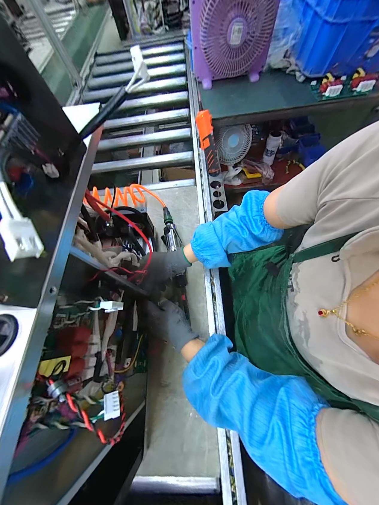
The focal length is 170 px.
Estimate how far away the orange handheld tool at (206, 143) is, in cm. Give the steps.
Opposite edges: (202, 110), (213, 176)
Real span across the line of sight ≈ 23.2 cm
Span in the image = √((213 − 202)² + (176 − 110)²) = 67 px
Depth = focal length × real span ÷ span in the image = 170 × 23.2 ÷ 67 = 58.9 cm
